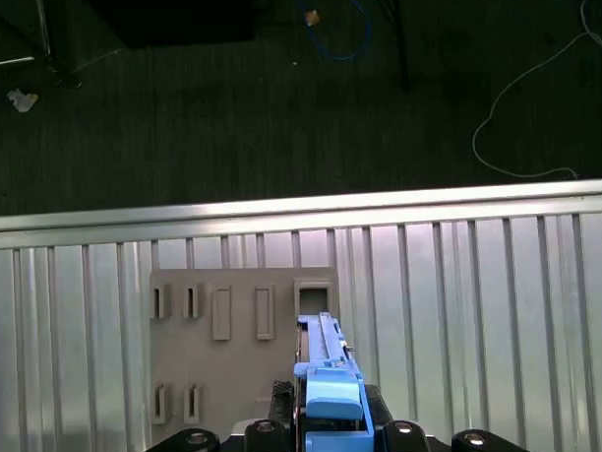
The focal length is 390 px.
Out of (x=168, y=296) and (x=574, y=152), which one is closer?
(x=168, y=296)

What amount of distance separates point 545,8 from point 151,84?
1357mm

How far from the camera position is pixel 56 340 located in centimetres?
43.2

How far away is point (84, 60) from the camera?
1284mm

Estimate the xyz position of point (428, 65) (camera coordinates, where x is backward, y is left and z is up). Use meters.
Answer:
(-1.302, -0.426, 0.536)

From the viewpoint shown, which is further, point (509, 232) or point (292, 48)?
point (292, 48)

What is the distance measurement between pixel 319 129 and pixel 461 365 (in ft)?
3.212

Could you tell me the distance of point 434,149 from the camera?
1.286 meters

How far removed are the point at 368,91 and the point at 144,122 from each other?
2.438 ft

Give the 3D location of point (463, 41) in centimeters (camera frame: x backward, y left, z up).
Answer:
(-131.2, -54.9, 62.1)

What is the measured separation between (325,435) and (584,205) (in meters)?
0.464

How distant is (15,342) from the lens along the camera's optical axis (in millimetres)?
432

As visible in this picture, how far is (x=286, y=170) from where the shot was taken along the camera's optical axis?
4.172ft

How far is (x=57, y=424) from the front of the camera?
428 millimetres

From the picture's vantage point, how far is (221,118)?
1276 mm

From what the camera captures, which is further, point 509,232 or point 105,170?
point 105,170

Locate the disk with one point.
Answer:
[327, 357]

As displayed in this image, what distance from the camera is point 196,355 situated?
1.392 ft
